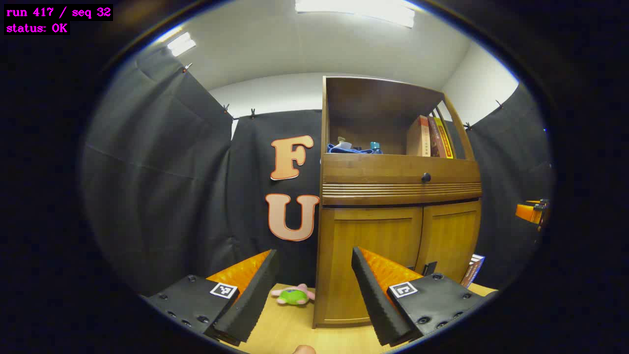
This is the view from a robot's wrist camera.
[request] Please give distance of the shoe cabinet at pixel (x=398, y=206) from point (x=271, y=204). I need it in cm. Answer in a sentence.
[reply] The real-world distance between the shoe cabinet at pixel (x=398, y=206) and point (x=271, y=204) is approximately 72.1 cm.
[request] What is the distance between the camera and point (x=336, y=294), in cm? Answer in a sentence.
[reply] Along the camera's viewing axis, point (x=336, y=294) is 30.6 cm out.
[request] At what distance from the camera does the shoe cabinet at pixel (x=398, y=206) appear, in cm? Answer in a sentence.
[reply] From the viewpoint of this photo, the shoe cabinet at pixel (x=398, y=206) is 34.5 cm away.
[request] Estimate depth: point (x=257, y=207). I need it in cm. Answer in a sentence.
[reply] The distance between the lens and point (x=257, y=207) is 91.3 cm.
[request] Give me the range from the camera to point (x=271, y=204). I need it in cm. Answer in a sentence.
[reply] The depth of point (x=271, y=204) is 88.9 cm.
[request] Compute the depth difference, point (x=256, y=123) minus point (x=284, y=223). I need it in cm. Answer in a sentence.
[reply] The distance from the camera to point (x=256, y=123) minus the distance to point (x=284, y=223) comes out to 22.7 cm.
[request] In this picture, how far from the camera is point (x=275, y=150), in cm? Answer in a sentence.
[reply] The depth of point (x=275, y=150) is 97.4 cm.
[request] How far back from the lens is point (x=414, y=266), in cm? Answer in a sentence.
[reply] Point (x=414, y=266) has a depth from the camera of 30.1 cm.
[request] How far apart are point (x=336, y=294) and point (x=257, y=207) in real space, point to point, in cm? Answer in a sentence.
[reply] The actual distance between point (x=336, y=294) and point (x=257, y=207) is close to 74.9 cm.
